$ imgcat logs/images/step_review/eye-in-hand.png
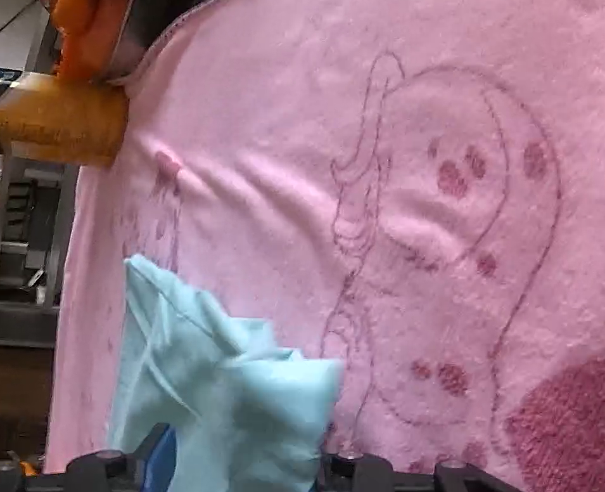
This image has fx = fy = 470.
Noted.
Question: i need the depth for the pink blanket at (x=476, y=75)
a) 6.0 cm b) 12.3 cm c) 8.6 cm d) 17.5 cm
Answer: b)

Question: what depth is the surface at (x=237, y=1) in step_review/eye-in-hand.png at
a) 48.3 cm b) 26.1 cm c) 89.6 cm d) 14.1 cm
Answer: b)

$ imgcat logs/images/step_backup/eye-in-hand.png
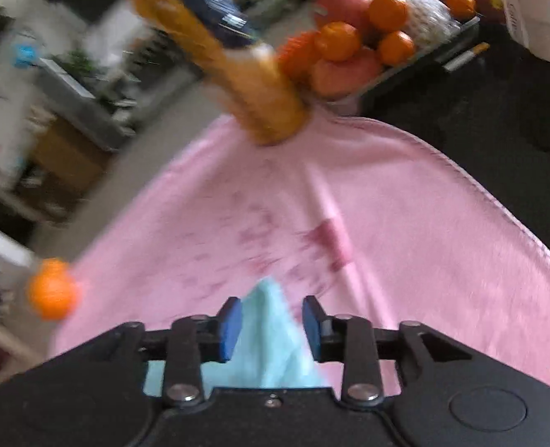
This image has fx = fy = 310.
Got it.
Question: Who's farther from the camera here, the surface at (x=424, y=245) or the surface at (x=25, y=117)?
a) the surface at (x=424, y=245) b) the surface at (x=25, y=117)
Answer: b)

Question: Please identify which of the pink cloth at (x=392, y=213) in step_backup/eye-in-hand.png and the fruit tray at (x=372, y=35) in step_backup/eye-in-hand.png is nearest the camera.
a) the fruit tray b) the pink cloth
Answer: b)

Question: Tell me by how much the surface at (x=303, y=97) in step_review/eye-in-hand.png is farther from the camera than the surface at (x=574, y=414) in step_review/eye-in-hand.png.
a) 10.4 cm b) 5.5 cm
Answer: a)

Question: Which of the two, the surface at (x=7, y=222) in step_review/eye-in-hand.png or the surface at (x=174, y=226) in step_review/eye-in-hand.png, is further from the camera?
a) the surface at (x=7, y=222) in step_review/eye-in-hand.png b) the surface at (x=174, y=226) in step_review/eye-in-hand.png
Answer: a)

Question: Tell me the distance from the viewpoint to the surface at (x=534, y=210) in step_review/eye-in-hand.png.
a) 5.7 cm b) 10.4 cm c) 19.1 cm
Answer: b)

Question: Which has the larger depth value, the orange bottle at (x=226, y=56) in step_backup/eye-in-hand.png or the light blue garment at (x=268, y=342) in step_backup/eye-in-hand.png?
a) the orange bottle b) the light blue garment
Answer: a)

